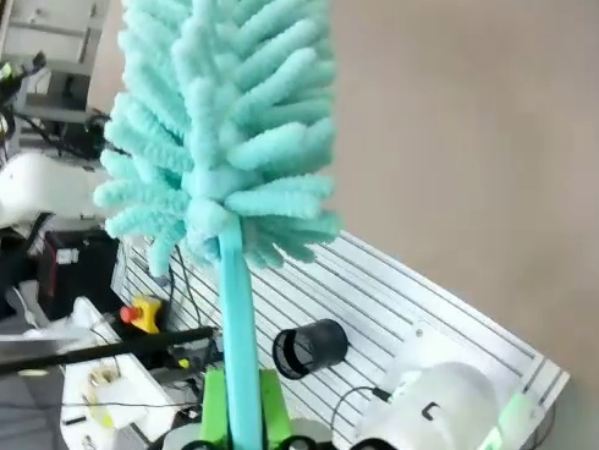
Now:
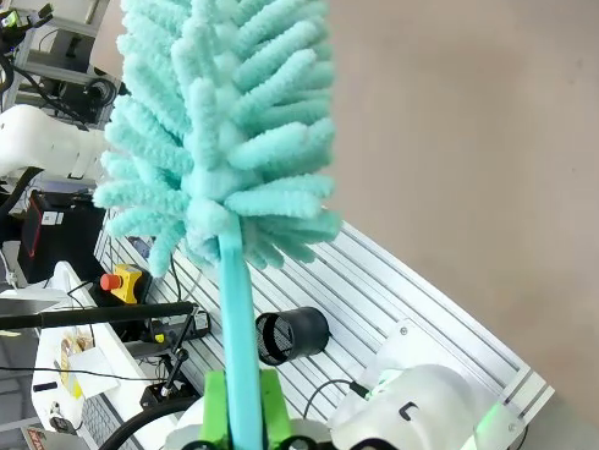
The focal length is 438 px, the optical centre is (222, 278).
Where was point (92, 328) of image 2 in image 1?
[116, 359]
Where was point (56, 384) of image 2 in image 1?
[86, 418]
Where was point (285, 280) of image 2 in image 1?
[299, 295]
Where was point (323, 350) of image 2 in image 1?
[343, 359]
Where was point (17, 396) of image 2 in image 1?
[48, 433]
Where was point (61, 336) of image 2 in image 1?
[86, 370]
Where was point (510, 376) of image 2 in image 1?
[526, 364]
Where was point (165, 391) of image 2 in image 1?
[194, 415]
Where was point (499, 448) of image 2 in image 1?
[523, 436]
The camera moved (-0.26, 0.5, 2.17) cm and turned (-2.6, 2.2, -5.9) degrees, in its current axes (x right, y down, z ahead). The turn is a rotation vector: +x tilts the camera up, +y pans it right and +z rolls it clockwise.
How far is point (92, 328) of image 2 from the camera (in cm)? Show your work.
Match in image 1: (116, 359)
Lens distortion: small
Without the rotation = (116, 359) rotated by (2.6, -2.2, 5.9) degrees = (92, 327)
Parallax in y = 327 - 328 = -1 px, too small to triangulate
Depth ~ 101.7 cm
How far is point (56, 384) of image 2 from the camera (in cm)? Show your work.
Match in image 1: (86, 418)
Lens distortion: too large to triangulate
Depth ~ 118.4 cm
